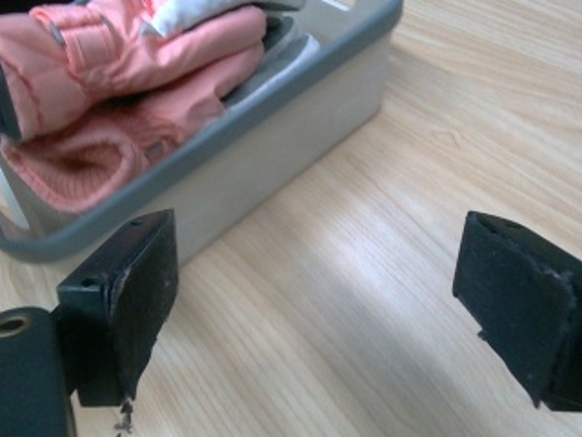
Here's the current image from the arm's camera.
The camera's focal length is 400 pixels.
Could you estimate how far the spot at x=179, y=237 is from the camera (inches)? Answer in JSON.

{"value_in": 9.1}

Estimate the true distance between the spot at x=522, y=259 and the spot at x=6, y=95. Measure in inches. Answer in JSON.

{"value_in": 4.5}

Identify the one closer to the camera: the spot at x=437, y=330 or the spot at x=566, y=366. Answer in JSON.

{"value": "spot at x=566, y=366"}

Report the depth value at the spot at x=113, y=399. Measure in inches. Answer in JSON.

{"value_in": 2.7}

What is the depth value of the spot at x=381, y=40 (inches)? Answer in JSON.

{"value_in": 9.2}

